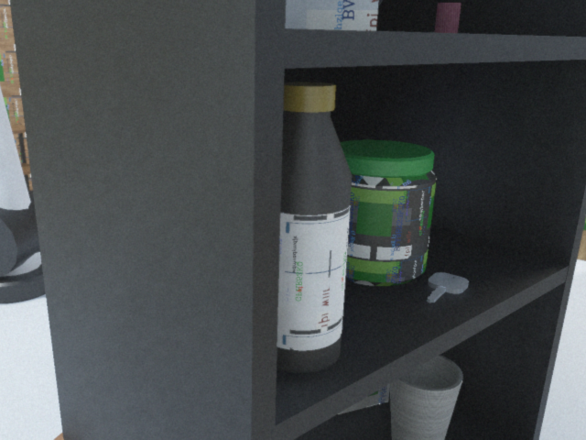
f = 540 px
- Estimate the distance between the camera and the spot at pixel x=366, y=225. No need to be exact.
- 0.42 meters
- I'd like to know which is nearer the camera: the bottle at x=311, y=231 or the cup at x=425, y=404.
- the bottle
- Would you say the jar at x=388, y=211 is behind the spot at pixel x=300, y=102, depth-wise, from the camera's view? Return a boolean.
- true
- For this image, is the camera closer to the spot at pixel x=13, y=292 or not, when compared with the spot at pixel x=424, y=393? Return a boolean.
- false
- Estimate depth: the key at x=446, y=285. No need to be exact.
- 0.44 meters
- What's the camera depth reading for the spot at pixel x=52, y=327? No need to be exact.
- 0.50 meters
